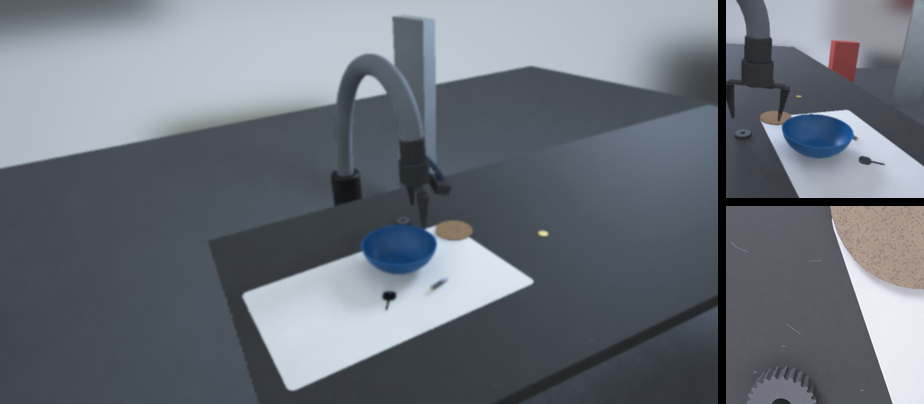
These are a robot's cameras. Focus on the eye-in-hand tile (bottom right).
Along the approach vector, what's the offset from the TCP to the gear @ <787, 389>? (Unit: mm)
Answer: Around 21 mm to go.
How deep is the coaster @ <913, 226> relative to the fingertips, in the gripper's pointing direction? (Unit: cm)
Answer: 2.9 cm in the pointing direction.
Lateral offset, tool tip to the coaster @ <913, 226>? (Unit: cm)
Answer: 3.6 cm to the right, roughly.
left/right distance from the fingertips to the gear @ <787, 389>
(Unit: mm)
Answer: It's 21 mm to the left.
